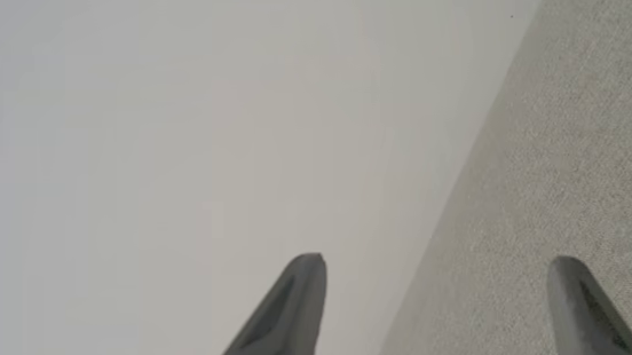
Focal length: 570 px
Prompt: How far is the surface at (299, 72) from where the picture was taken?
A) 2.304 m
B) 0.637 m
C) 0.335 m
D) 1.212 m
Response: B) 0.637 m

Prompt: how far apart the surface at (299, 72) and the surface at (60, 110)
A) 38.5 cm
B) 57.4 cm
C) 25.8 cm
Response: C) 25.8 cm

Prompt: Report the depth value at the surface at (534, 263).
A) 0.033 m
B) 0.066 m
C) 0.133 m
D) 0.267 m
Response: D) 0.267 m

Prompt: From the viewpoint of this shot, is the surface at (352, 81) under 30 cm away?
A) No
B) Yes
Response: A) No

